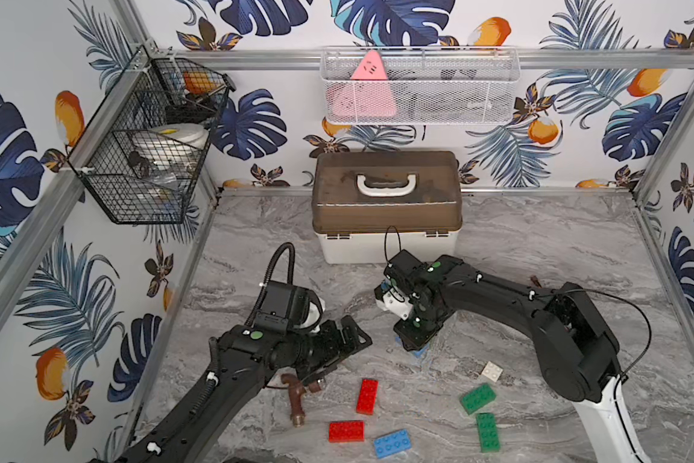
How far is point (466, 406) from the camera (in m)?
0.867
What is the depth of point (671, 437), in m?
0.836
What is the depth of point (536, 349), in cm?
56.5
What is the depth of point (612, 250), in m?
1.122
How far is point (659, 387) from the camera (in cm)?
89.8
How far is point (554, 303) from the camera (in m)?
0.591
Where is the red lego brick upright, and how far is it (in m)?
(365, 399), 0.867 m
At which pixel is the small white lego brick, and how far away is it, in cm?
(491, 370), 90.4 cm
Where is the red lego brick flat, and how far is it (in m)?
(338, 430), 0.832 m
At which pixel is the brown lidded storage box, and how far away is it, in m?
(357, 217), 0.972 m
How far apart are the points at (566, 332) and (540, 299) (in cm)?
6.1
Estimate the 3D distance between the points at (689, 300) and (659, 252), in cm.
15.0
